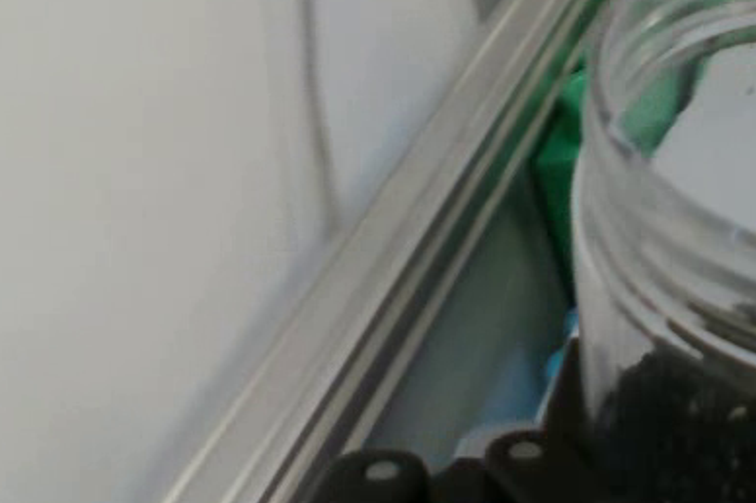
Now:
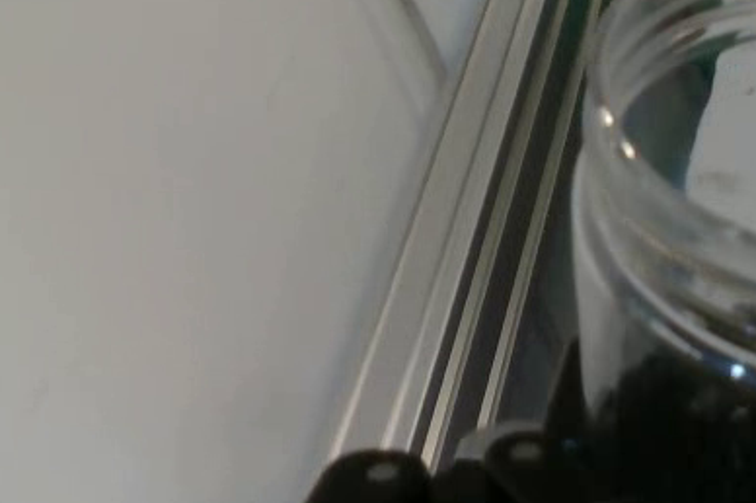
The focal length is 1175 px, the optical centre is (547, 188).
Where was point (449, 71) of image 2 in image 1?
[340, 223]
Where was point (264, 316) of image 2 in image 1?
[89, 422]
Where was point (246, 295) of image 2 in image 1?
[80, 397]
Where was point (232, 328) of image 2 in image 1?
[56, 428]
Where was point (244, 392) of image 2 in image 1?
[45, 495]
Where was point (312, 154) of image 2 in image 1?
[188, 272]
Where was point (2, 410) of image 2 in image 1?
out of view
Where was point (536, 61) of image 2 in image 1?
[425, 245]
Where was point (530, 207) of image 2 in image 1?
[377, 384]
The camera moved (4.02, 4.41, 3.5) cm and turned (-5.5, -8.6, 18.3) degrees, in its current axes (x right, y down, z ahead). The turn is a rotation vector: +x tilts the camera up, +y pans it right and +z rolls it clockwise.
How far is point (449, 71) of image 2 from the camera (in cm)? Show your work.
In image 1: (340, 223)
Lens distortion: small
Without the rotation = (340, 223) rotated by (5.5, 8.6, -18.3) degrees = (519, 147)
Shift in y = 147 - 71 = 76 px
Pixels from centre = 147 - 188 = -41 px
Depth = (focal length × move down - pixels from centre × move ahead) / shift = (1175 × 4.41 - (-41) × 3.5) / 76 = (5181.75 - (-143.5)) / 76 = 5325.25 / 76 = 70.1 cm
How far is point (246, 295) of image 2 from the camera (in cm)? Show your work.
In image 1: (80, 397)
Lens distortion: small
Without the rotation = (80, 397) rotated by (5.5, 8.6, -18.3) degrees = (343, 378)
Shift in x = 343 - 246 = 97 px
Pixels from centre = 343 - 547 = -204 px
Depth = (focal length × move right - pixels from centre × move ahead) / shift = (1175 × 4.02 - (-204) × 3.5) / 97 = (4723.5 - (-714)) / 97 = 5437.5 / 97 = 56.1 cm
